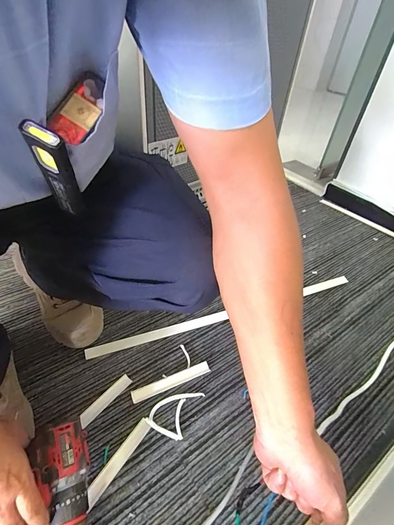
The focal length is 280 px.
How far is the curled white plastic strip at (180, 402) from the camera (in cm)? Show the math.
Edge pixels: (200, 392), (175, 440)
Real size ≈ 9.4 cm
Size in pixels = √((200 - 175)² + (440 - 392)²) = 54 px
Depth = focal length · real size / size in pixels = 280 · 9.4 / 54 = 48.7 cm
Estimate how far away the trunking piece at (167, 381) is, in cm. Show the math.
Edge pixels: (131, 398), (208, 366)
Real size ≈ 15.3 cm
Size in pixels = √((208 - 131)² + (398 - 366)²) = 83 px
Depth = focal length · real size / size in pixels = 280 · 15.3 / 83 = 51.6 cm
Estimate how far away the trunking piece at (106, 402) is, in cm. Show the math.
Edge pixels: (80, 423), (128, 377)
Real size ≈ 11.6 cm
Size in pixels = √((128 - 80)² + (423 - 377)²) = 66 px
Depth = focal length · real size / size in pixels = 280 · 11.6 / 66 = 49.2 cm
